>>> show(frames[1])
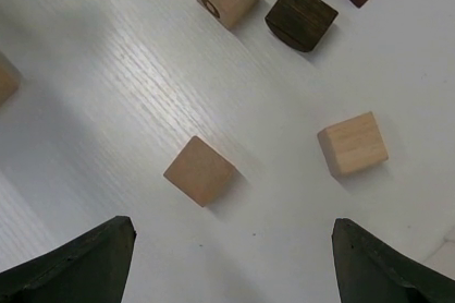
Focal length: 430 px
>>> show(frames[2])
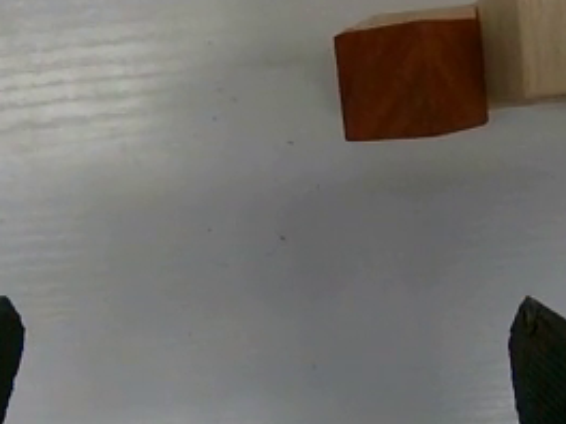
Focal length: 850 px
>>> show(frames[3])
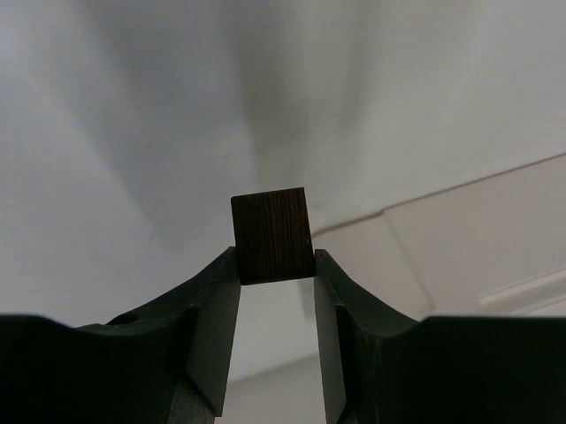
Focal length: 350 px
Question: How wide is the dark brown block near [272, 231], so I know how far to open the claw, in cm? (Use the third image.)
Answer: 2.9

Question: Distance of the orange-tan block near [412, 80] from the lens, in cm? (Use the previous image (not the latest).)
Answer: 21.6

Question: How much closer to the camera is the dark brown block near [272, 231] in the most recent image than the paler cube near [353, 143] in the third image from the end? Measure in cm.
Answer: 11.1

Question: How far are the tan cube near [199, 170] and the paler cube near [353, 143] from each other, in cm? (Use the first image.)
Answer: 8.9

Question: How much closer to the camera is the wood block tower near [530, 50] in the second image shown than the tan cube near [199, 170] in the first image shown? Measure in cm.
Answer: 4.0

